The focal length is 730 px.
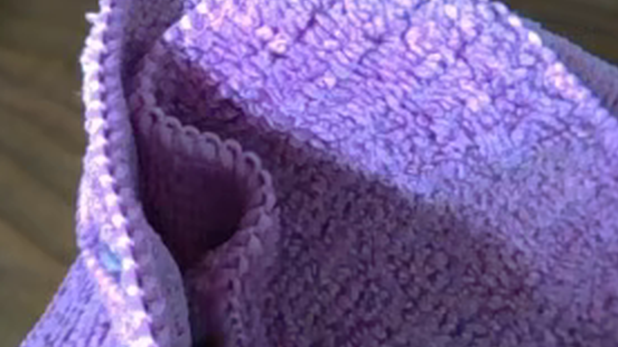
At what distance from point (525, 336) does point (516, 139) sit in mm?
31

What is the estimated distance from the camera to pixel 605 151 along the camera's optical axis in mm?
125

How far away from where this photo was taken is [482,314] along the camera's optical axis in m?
0.121

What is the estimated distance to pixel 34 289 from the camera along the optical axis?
0.630 ft

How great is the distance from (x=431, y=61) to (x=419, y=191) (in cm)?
2.2

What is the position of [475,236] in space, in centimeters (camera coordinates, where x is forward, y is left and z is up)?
(12.4, -2.6, -1.0)

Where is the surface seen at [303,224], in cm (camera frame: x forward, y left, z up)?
(12.4, 0.2, -0.9)

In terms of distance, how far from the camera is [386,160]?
0.415ft

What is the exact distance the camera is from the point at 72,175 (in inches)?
7.87

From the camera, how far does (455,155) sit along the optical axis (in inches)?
4.97

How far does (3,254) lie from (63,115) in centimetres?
4.4

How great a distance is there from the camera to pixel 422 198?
12.6 centimetres

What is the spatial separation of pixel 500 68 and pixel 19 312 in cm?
13.9

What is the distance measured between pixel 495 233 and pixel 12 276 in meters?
0.134

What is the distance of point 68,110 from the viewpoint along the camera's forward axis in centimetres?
20.7

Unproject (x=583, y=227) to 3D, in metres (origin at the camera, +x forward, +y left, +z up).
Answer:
(0.124, -0.042, -0.008)

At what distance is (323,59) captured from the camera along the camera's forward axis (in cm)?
12.5
